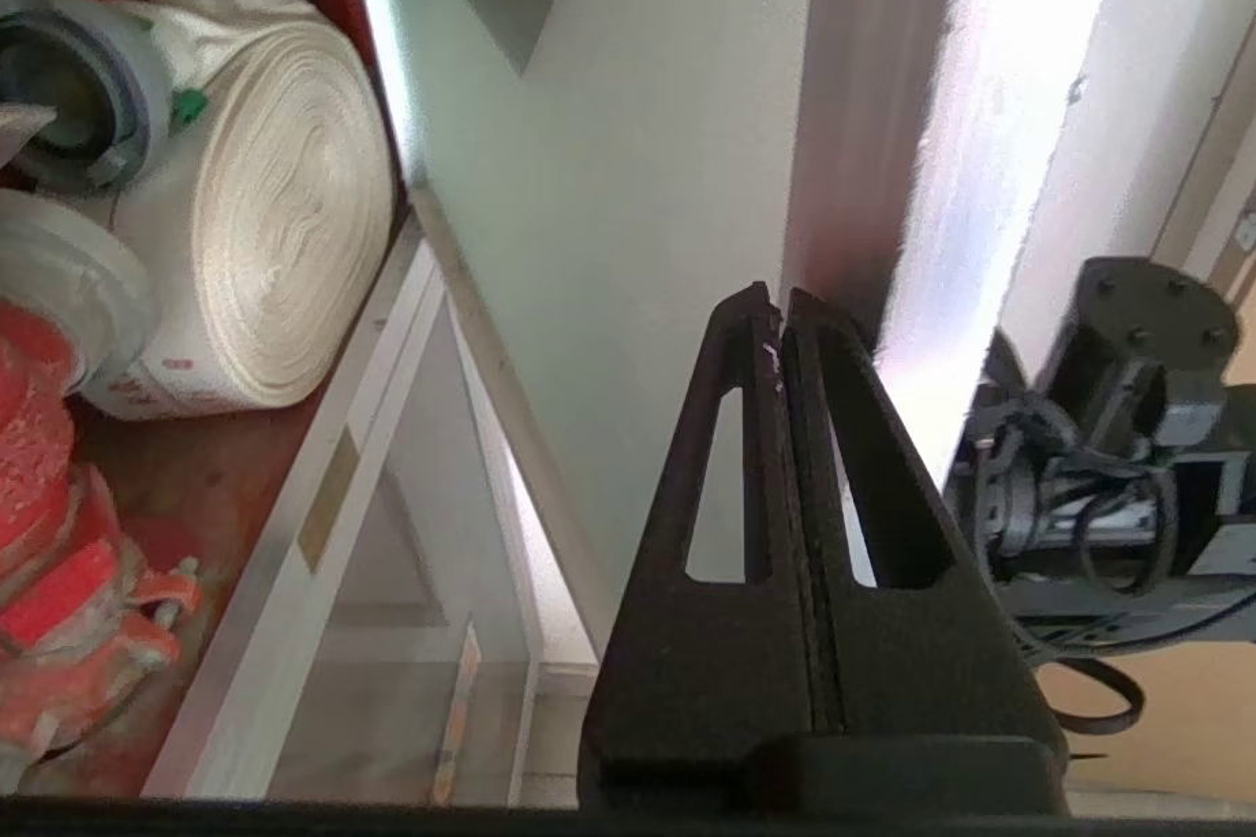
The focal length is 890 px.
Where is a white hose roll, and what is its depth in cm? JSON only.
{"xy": [255, 220], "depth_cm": 53.7}
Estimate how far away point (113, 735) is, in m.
0.44
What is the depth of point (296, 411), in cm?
59.7
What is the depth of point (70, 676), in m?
0.41
